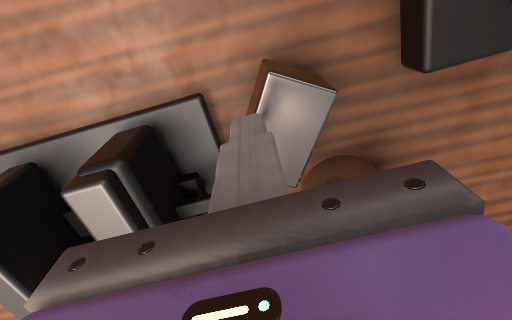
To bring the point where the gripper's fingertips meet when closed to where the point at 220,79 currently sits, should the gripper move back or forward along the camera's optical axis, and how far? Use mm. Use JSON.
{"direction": "forward", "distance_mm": 63}

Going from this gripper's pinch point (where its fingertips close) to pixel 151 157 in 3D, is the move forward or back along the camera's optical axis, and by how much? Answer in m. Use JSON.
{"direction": "forward", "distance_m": 0.043}

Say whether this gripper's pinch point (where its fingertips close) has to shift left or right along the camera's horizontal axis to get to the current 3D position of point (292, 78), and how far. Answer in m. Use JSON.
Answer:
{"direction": "right", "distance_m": 0.030}

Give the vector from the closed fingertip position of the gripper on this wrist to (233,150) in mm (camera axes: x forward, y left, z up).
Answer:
(-49, 8, -14)

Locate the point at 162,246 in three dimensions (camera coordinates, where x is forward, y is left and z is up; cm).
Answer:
(7.2, 2.5, -2.3)

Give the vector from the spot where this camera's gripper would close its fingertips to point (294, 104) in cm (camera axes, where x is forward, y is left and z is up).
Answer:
(1.6, -3.2, 2.2)

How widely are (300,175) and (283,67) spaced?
9.1 centimetres

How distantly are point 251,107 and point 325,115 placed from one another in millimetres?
62

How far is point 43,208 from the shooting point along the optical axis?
0.26 m

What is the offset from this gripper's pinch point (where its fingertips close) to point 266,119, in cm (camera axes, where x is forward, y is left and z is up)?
(2.0, -1.2, 1.1)

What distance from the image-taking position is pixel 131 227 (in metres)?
0.19

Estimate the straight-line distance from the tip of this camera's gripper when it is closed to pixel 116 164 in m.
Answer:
0.10

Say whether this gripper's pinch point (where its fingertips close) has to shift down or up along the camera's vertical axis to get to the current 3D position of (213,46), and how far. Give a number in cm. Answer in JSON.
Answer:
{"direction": "up", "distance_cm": 7.9}

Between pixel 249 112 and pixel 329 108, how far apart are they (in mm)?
69

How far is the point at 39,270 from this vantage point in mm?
238

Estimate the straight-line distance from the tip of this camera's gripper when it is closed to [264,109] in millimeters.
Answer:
27

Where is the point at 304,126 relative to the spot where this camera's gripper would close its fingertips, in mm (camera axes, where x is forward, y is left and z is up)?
(24, -41, 7)

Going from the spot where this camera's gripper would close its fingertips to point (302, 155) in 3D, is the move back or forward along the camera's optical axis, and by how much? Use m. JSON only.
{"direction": "forward", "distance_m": 0.036}

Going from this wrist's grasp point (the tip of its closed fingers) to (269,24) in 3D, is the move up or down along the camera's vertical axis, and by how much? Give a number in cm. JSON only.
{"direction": "up", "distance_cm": 9.5}

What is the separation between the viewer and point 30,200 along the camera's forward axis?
0.809 feet
